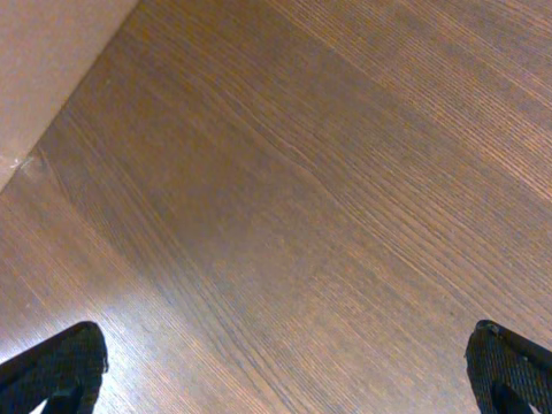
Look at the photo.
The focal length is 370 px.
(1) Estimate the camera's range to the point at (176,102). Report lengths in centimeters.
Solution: Maybe 37.9cm.
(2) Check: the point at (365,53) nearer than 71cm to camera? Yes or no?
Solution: Yes
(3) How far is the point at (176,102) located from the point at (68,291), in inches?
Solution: Best guess: 8.9in.
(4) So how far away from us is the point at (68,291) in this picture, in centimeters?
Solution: It's about 39.5cm away.
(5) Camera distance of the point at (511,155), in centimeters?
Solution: The depth is 29.3cm.
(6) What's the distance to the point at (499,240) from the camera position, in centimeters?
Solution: Its depth is about 29.0cm.
